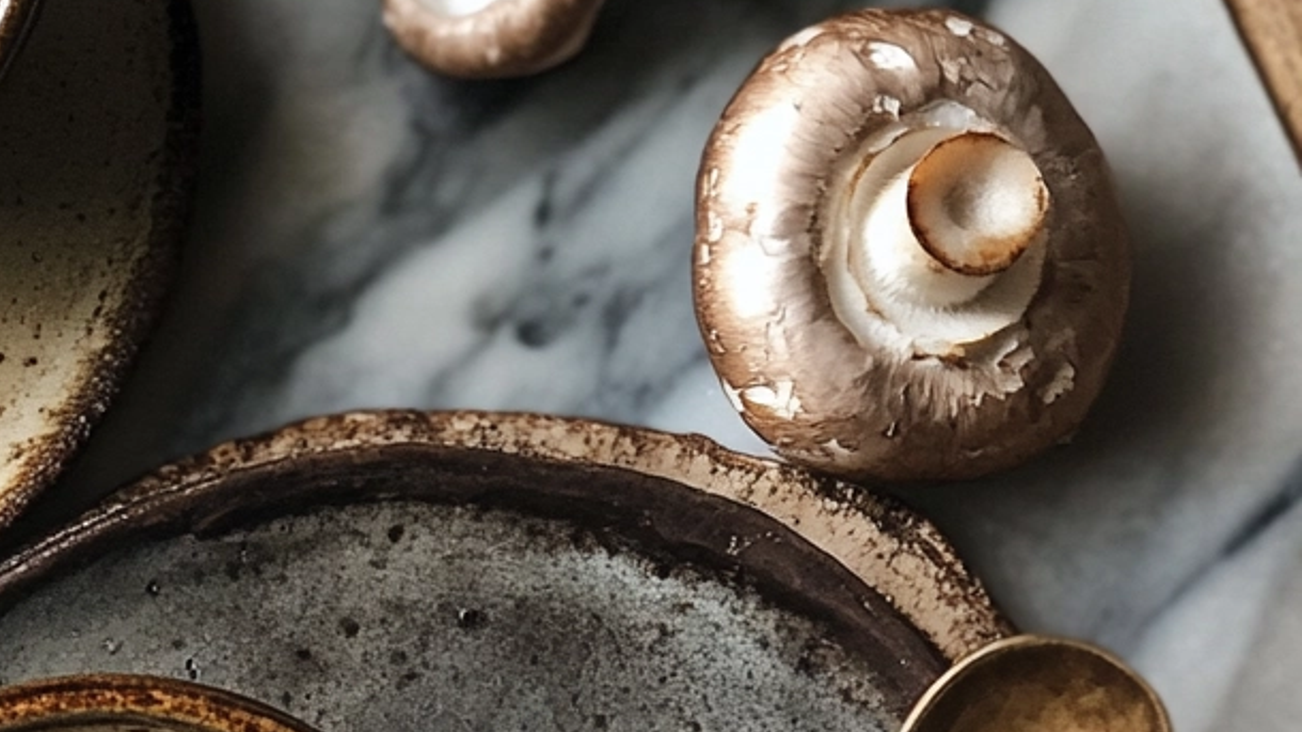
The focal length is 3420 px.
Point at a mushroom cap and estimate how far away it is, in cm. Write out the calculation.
Location: (799, 212)
Opposite edges: (839, 20), (953, 479)
Apparent span = sqrt((953 - 839)^2 + (479 - 20)^2) = 473 px
Physical span ≈ 6.4 cm
Depth = focal length * physical span / apparent span = 3420 * 6.4 / 473 = 46.3 cm
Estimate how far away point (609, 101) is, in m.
0.501
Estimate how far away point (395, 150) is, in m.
0.502
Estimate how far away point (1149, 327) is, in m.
0.492
